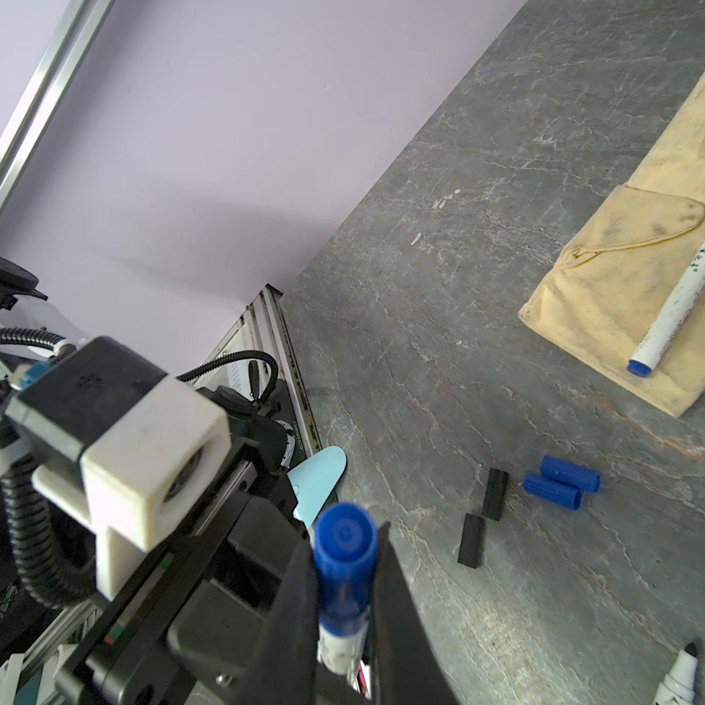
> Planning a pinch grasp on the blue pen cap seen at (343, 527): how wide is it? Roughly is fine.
Roughly 1 centimeter
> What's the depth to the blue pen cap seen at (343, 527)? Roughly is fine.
Roughly 8 centimeters
